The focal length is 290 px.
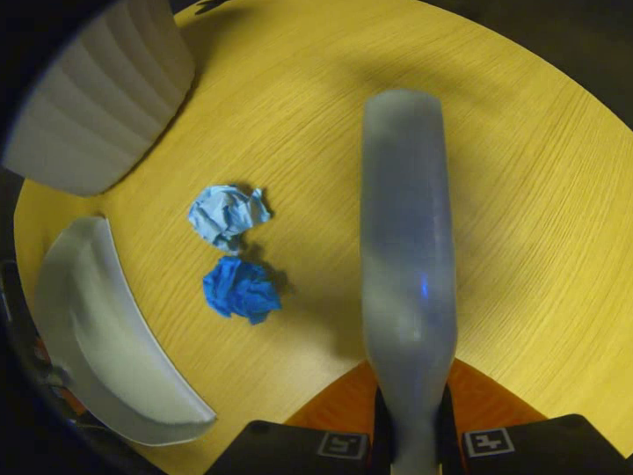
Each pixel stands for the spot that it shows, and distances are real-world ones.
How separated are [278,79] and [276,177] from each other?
0.10m

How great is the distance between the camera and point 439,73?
6.45 inches

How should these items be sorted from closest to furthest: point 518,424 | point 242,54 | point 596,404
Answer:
point 518,424 → point 596,404 → point 242,54

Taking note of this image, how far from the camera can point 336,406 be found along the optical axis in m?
0.08

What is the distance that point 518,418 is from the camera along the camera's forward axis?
2.10 inches

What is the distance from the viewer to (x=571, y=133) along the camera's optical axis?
129mm

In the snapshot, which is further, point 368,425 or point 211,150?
point 211,150

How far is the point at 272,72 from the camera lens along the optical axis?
19.9 centimetres

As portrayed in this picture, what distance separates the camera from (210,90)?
8.39 inches

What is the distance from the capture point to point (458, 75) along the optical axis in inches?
6.29

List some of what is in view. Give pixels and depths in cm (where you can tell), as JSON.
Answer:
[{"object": "bin", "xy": [97, 117]}, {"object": "dustpan", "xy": [100, 341]}, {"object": "small broom", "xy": [405, 236]}, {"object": "light blue ball", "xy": [224, 214]}, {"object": "desktop", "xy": [558, 236], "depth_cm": 13.0}]

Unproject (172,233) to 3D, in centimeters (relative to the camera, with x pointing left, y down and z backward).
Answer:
(11.7, -0.4, -20.5)

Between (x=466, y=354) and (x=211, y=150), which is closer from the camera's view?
(x=466, y=354)

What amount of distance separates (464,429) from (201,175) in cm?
22.7

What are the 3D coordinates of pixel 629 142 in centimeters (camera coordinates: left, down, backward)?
(-25.6, -10.3, -11.0)

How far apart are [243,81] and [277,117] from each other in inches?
2.72

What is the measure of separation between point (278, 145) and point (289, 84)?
0.202 ft

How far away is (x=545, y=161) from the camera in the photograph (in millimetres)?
135
